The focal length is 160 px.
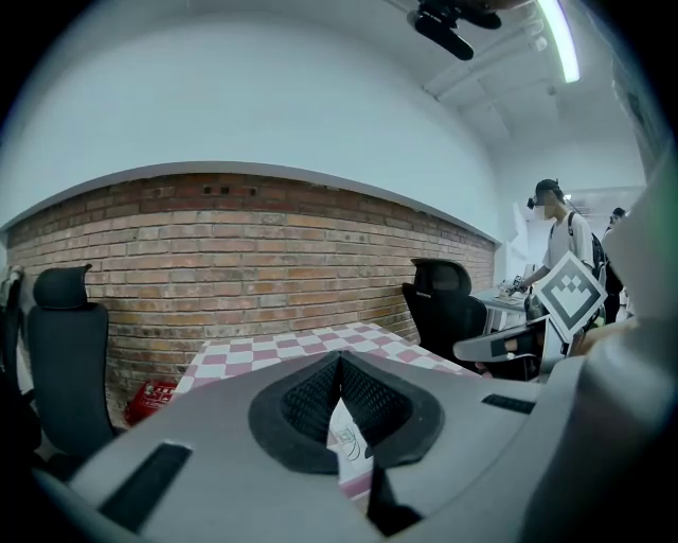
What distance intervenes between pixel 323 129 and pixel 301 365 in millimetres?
832

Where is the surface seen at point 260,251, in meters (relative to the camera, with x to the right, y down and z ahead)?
(-0.326, -0.084, 0.619)

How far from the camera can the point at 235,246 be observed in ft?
1.887

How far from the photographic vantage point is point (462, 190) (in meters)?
1.121

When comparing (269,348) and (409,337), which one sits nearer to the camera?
(269,348)

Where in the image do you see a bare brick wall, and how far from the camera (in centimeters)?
[266, 245], 62.8 centimeters

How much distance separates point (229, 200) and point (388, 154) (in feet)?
2.650

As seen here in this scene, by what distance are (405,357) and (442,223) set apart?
45.58 inches

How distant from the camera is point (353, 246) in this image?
2.652 feet

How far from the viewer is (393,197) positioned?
2.601ft

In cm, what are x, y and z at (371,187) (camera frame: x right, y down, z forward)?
(15.1, -40.0, 69.2)

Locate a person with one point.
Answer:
(561, 247)

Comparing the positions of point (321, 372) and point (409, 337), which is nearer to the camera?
point (321, 372)

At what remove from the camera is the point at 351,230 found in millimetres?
799

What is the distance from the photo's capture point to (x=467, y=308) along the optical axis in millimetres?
505

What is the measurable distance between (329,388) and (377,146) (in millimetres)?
963

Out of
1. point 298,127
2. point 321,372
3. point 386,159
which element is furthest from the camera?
point 386,159

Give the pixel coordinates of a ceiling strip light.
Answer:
(558, 44)

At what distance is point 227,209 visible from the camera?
54.9 centimetres

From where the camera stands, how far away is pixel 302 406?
2.52 inches
